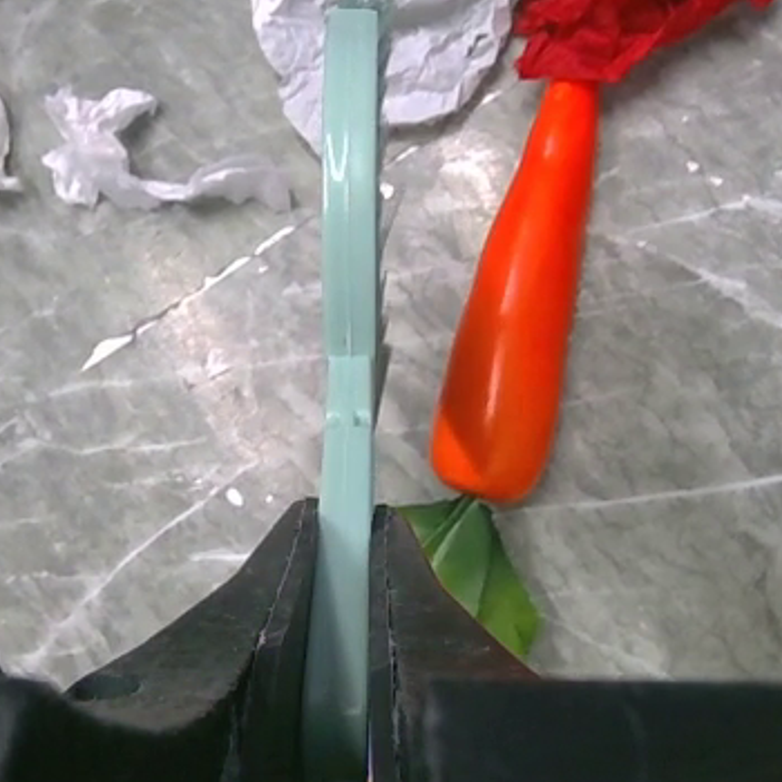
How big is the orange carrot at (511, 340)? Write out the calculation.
True size ≈ 15.9 cm
Edge pixels: (480, 497), (563, 81)
Size in pixels = √((563 − 480)² + (497 − 81)²) = 424 px
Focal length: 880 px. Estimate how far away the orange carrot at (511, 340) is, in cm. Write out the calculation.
Depth = focal length × true size / size in pixels = 880 × 15.9 / 424 = 33.0 cm
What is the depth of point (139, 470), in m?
0.379
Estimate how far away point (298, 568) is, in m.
0.110
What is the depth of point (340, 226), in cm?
15.6
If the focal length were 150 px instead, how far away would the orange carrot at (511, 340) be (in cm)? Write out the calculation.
Depth = focal length × true size / size in pixels = 150 × 15.9 / 424 = 5.6 cm
